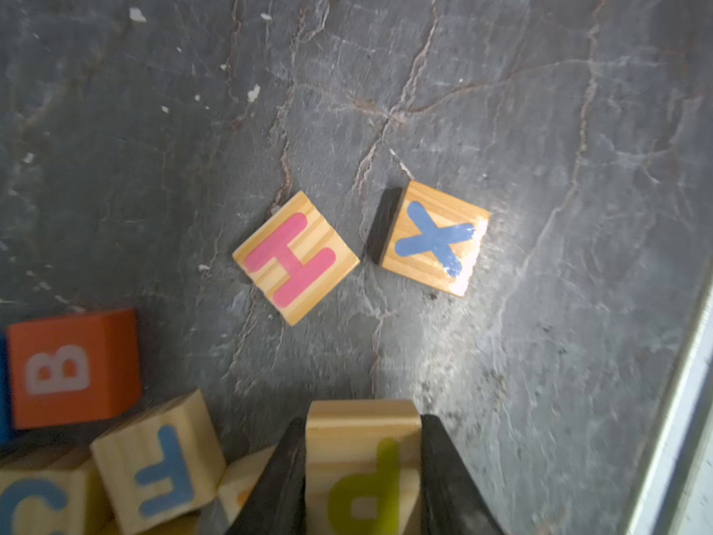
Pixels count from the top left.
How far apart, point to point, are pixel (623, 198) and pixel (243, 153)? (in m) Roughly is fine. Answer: 0.15
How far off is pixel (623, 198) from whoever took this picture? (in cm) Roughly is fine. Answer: 13
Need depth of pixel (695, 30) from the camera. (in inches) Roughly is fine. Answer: 5
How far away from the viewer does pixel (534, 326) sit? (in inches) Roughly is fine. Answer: 5
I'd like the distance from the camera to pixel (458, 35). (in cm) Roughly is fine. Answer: 12
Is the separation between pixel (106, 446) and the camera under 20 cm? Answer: yes
